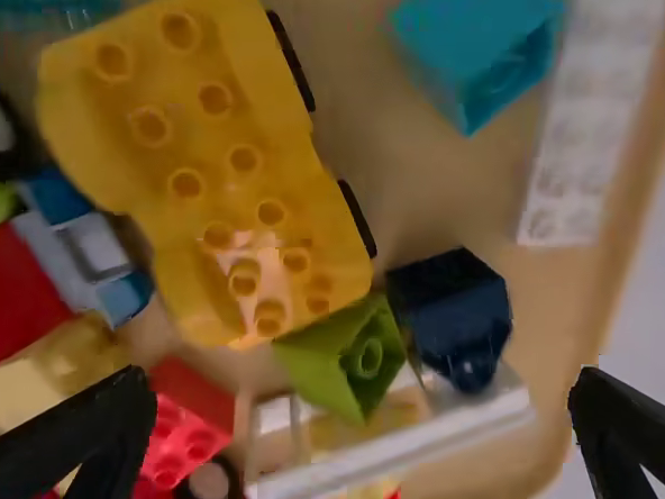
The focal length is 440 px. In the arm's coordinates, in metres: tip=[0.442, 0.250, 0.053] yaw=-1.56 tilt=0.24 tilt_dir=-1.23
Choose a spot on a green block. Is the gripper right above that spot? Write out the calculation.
Green block: at (349, 359)
Going straight down, the gripper lands at: (326, 294)
Offset right in the picture: about 0.008 m
Offset up in the picture: about -0.026 m
Picture right, in the arm's axes = (cos(yaw), sin(yaw)) = (cos(-1.56), sin(-1.56)) = (0.011, -1.000)
Picture up, in the arm's axes = (-sin(yaw), cos(yaw)) = (1.000, 0.011)
Move = offset right * picture right + offset up * picture up = 0.008 * (0.011, -1.000) + (-0.026) * (1.000, 0.011) = (-0.026, -0.008) m
New position = tip + move = (0.442, 0.250) + (-0.026, -0.008) = (0.416, 0.242) m
Distance to move = sqrt((-0.026)^2 + (-0.008)^2) = 0.027 m
Lined up (within 0.02 m)? 0.027 >= 0.02, so no
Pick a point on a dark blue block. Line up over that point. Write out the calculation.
Dark blue block: at (451, 310)
Going straight down, the gripper lands at: (326, 294)
Offset right in the picture: about 0.039 m
Offset up in the picture: about -0.007 m
Picture right, in the arm's axes = (cos(yaw), sin(yaw)) = (cos(-1.56), sin(-1.56)) = (0.011, -1.000)
Picture up, in the arm's axes = (-sin(yaw), cos(yaw)) = (1.000, 0.011)
Move = offset right * picture right + offset up * picture up = 0.039 * (0.011, -1.000) + (-0.007) * (1.000, 0.011) = (-0.007, -0.039) m
New position = tip + move = (0.442, 0.250) + (-0.007, -0.039) = (0.435, 0.211) m
Distance to move = sqrt((-0.007)^2 + (-0.039)^2) = 0.040 m
Lined up already (within 0.02 m)? 0.040 >= 0.02, so no
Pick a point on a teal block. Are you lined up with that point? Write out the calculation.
Teal block: at (480, 38)
Going straight down, the gripper lands at: (326, 294)
Offset right in the picture: about 0.046 m
Offset up in the picture: about 0.073 m
Picture right, in the arm's axes = (cos(yaw), sin(yaw)) = (cos(-1.56), sin(-1.56)) = (0.011, -1.000)
Picture up, in the arm's axes = (-sin(yaw), cos(yaw)) = (1.000, 0.011)
Move = offset right * picture right + offset up * picture up = 0.046 * (0.011, -1.000) + 0.073 * (1.000, 0.011) = (0.074, -0.045) m
New position = tip + move = (0.442, 0.250) + (0.074, -0.045) = (0.516, 0.205) m
Distance to move = sqrt(0.074^2 + (-0.045)^2) = 0.087 m
Lined up (within 0.02 m)? 0.087 >= 0.02, so no
